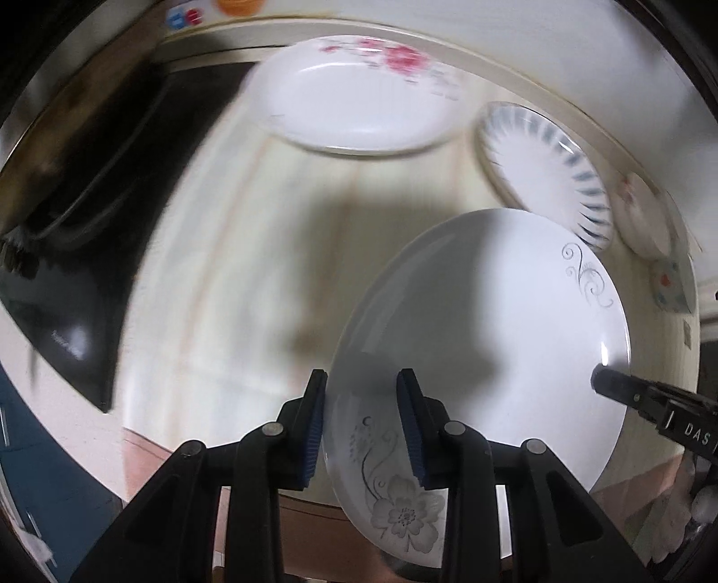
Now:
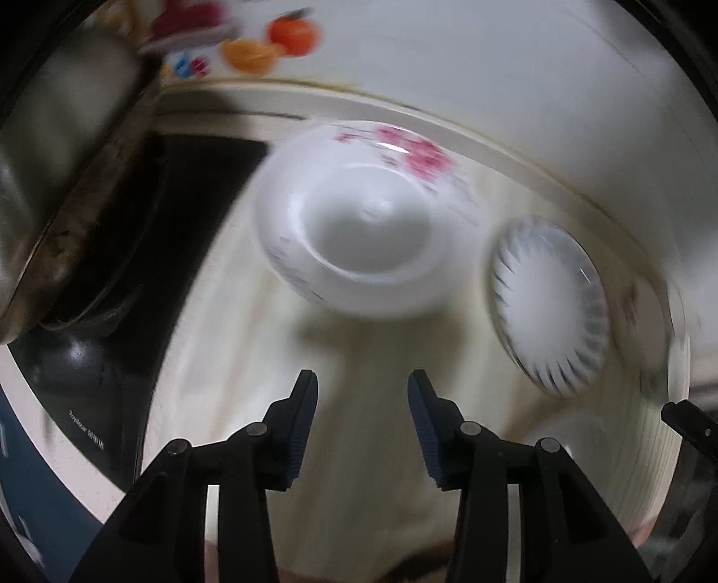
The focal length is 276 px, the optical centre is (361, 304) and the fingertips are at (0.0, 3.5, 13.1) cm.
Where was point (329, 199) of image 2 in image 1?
[318, 89]
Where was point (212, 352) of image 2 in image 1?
[201, 219]
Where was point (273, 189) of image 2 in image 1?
[266, 84]
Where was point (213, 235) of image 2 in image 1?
[206, 131]
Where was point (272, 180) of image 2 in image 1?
[264, 78]
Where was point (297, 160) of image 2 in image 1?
[286, 64]
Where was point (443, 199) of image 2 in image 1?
[424, 87]
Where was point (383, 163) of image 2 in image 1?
[365, 65]
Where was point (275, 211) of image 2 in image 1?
[269, 98]
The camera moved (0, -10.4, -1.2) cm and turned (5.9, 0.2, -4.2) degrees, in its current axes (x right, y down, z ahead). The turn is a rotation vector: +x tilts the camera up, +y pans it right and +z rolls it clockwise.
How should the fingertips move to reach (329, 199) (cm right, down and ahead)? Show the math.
Match in image 1: (318, 89)
Lens distortion: too large to triangulate
Depth by eye ~ 26.6 cm
Right of the camera ~ -3.2 cm
Down from the camera ~ -10.7 cm
Offset = (right, down, depth) - fingertips = (-3.2, -10.7, 26.6) - (0.0, 3.5, 13.1) = (-3.2, -14.2, 13.5) cm
Is that point where the fingertips would close? no
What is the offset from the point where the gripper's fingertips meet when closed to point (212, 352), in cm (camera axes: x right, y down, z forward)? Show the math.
Match in image 1: (201, 219)
Lens distortion: too large to triangulate
Depth by eye ~ 21.5 cm
Right of the camera ~ -13.1 cm
Down from the camera ~ 4.3 cm
Offset = (right, down, depth) - fingertips = (-13.1, 4.3, 21.5) - (0.0, 3.5, 13.1) = (-13.1, 0.8, 8.4) cm
Is that point where the fingertips would close? no
